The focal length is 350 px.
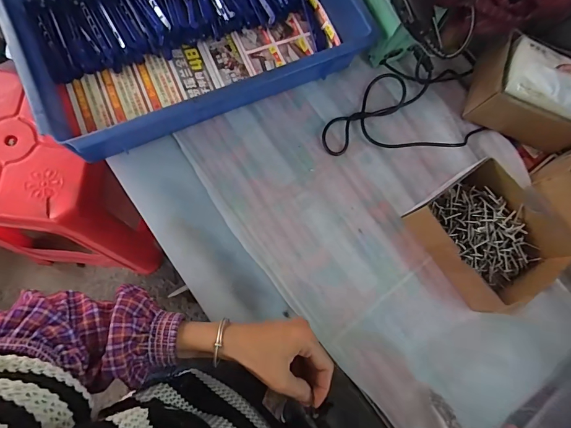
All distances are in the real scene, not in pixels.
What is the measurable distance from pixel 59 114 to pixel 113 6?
186 mm

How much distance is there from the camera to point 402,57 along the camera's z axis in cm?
52.8

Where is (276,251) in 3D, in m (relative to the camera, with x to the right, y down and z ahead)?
(-0.012, 0.049, 0.456)

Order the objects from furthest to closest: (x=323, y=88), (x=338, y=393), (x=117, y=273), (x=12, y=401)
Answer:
(x=117, y=273), (x=323, y=88), (x=338, y=393), (x=12, y=401)

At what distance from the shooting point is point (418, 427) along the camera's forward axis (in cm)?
42.6

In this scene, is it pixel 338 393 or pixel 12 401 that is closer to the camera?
pixel 12 401

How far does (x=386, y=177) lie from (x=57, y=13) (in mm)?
506

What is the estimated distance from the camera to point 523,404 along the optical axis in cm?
43.9

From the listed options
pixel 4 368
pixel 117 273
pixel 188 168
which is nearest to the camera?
pixel 4 368

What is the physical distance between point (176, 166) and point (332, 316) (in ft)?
0.920

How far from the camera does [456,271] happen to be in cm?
44.5

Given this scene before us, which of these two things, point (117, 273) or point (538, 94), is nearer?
point (538, 94)

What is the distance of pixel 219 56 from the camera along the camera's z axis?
0.502 meters

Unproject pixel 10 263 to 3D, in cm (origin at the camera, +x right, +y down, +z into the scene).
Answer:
(-76.3, 13.7, 94.3)

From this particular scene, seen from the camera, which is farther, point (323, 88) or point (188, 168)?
point (323, 88)

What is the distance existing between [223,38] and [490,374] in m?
0.599

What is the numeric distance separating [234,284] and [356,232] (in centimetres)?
17.7

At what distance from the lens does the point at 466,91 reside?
533mm

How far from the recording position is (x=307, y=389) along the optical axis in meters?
0.360

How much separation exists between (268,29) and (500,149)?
37.1 cm

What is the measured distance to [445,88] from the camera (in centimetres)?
53.0

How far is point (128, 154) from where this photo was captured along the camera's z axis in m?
0.447

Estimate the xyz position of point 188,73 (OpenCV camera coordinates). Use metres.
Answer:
(-0.137, -0.198, 0.490)
